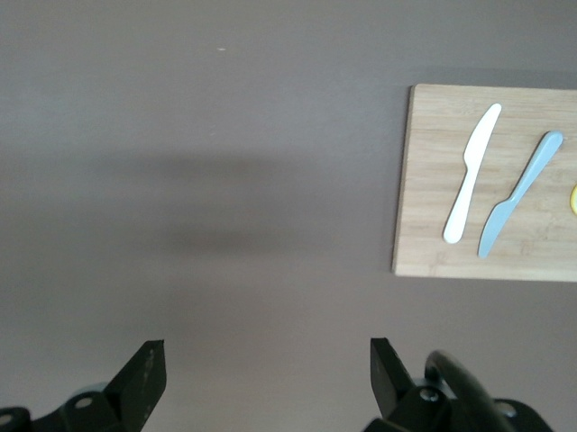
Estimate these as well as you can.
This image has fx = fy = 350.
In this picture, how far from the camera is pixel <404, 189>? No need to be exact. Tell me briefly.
17 inches from the camera.
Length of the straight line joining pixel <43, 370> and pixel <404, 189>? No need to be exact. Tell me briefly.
Around 22 inches, point to point.
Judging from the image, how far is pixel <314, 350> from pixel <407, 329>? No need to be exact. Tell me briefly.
5 inches
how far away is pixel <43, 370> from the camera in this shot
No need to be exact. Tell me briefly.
Pixel <43, 370> sits about 20 inches away.
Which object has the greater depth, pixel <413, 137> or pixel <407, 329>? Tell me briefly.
Pixel <407, 329> is further.
